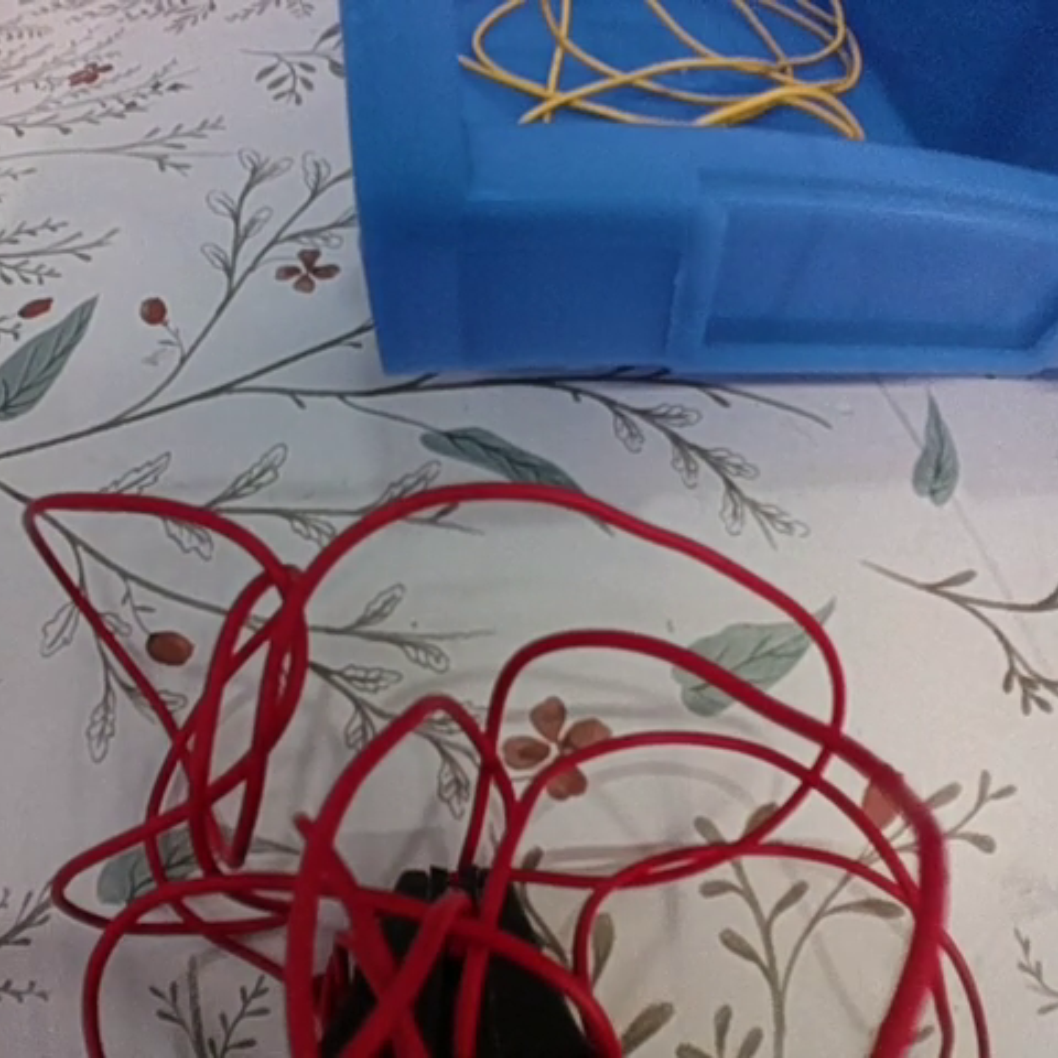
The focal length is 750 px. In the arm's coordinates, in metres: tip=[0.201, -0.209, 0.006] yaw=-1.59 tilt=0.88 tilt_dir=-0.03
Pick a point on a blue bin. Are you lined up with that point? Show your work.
Blue bin: at (979, 241)
Going straight down, the gripper lands at: (454, 897)
Offset right in the image ~ 0.072 m
Offset up in the image ~ 0.075 m
Image right, in the arm's axes = (cos(yaw), sin(yaw)) = (cos(-1.59), sin(-1.59)) = (-0.019, -1.000)
Image up, in the arm's axes = (-sin(yaw), cos(yaw)) = (1.000, -0.019)
Move = offset right * image right + offset up * image up = 0.072 * (-0.019, -1.000) + 0.075 * (1.000, -0.019) = (0.074, -0.073) m
Target = tip + move = (0.201, -0.209) + (0.074, -0.073) = (0.275, -0.282) m
Distance to move = sqrt(0.074**2 + (-0.073)**2) = 0.104 m
Lined up (within 0.02 m)? 0.104 >= 0.02, so no
